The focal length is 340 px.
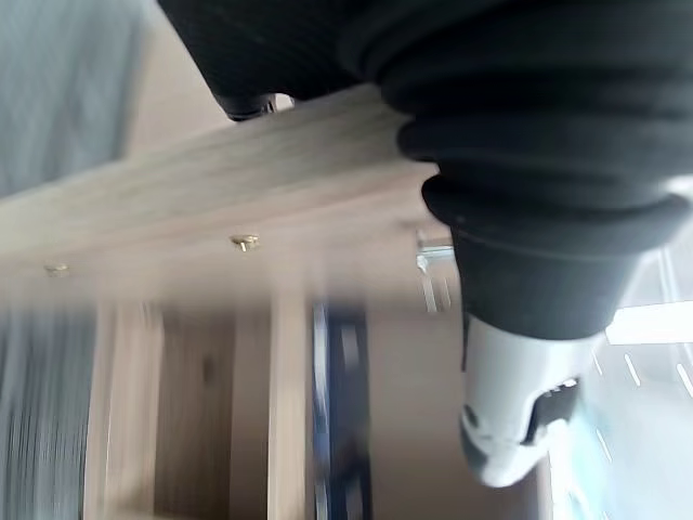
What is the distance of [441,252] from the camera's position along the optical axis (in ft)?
0.575

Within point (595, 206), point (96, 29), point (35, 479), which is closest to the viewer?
point (595, 206)

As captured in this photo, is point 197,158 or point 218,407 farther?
point 218,407

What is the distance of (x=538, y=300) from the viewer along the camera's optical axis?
67mm

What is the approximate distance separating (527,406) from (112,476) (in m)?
0.809

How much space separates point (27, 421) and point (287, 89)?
2.724ft

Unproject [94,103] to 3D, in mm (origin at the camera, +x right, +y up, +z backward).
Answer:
(-579, 393, -755)

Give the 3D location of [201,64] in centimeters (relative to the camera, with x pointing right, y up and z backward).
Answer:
(-3.6, 5.2, -8.2)

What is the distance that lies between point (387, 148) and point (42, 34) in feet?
3.246

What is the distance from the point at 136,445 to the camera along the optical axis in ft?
2.167

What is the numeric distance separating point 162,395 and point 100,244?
0.678m

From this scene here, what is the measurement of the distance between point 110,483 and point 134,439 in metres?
0.080

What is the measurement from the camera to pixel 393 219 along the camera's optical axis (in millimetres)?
116

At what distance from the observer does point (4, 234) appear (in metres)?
0.171

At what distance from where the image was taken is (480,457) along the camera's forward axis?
10.2 cm

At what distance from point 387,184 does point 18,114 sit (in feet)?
2.873

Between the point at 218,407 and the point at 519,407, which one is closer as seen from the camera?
the point at 519,407

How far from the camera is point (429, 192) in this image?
0.076 m

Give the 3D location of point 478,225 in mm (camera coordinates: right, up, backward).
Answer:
(24, 10, -65)

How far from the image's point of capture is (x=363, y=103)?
0.285 feet

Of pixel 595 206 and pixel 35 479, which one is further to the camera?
pixel 35 479

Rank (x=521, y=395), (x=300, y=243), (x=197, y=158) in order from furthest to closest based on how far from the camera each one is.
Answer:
(x=300, y=243) → (x=197, y=158) → (x=521, y=395)

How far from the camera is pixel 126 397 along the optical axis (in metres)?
0.654
